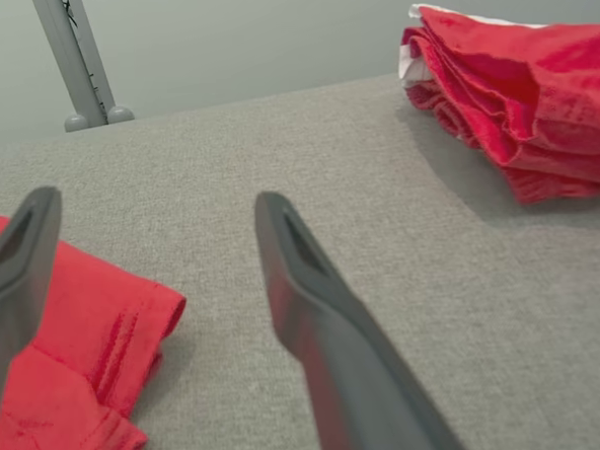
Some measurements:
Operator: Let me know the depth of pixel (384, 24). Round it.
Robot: 68 centimetres
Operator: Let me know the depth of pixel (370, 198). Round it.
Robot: 28 centimetres
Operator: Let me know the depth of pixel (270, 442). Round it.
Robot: 19 centimetres
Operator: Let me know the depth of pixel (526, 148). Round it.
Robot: 23 centimetres
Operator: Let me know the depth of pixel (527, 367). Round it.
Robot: 21 centimetres
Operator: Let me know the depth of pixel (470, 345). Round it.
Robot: 21 centimetres
